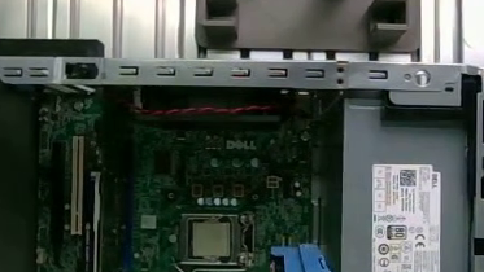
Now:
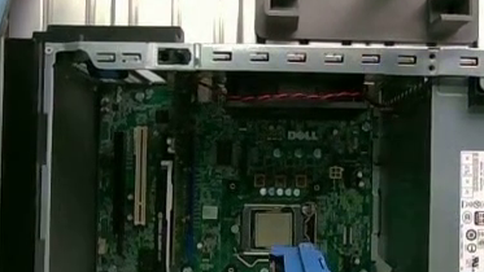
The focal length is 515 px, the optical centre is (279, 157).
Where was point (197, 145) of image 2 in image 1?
[136, 155]
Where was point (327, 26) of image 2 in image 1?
[268, 35]
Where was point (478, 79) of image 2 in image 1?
[387, 93]
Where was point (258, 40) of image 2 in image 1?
[200, 50]
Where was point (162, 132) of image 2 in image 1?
[97, 142]
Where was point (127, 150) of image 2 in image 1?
[66, 160]
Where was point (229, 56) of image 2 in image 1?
[135, 70]
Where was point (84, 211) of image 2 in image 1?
[17, 222]
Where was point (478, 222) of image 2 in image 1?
[390, 236]
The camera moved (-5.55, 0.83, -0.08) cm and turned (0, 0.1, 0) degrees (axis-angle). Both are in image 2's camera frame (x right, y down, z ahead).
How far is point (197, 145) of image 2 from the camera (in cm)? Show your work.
Match in image 1: (136, 155)
Lens distortion: small
Without the rotation = (136, 155) rotated by (0, -0.1, 0) degrees = (135, 155)
Parallax in x = 135 − 197 = -62 px
Pixels from centre = 135 − 279 = -144 px
Depth = (focal length × move right − pixels from centre × move ahead) / parallax = (515 × (-5.55) − (-144) × (-0.08)) / (-62) = (-2858.25 − 11.52) / (-62) = -2869.77 / (-62) = 46.3 cm
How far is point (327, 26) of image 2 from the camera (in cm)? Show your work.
Match in image 1: (268, 35)
Lens distortion: small
Without the rotation = (268, 35) rotated by (0, -0.1, 0) degrees = (267, 35)
Parallax in x = 267 − 327 = -60 px
Pixels from centre = 267 − 279 = -12 px
Depth = (focal length × move right − pixels from centre × move ahead) / parallax = (515 × (-5.55) − (-12) × (-0.08)) / (-60) = (-2858.25 − 0.96) / (-60) = -2859.21 / (-60) = 47.7 cm
